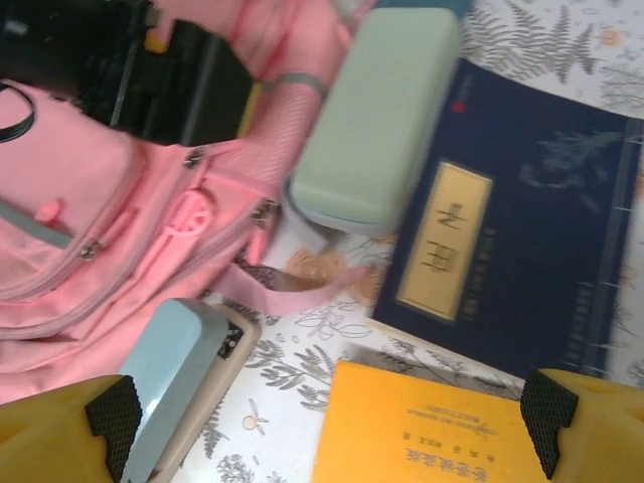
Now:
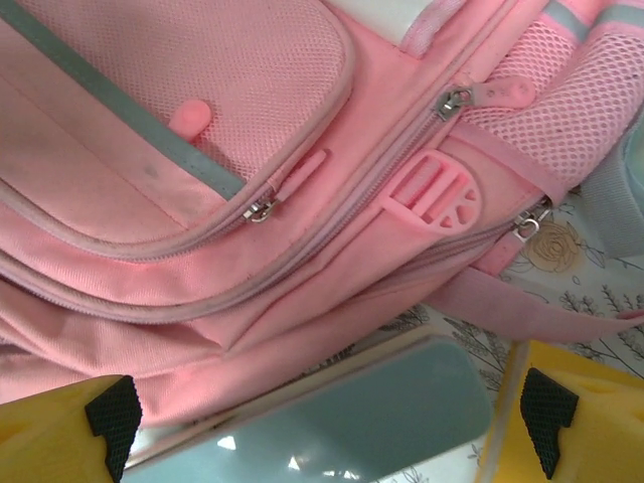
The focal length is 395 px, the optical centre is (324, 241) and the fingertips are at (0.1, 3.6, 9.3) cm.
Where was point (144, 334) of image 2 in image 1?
[30, 343]
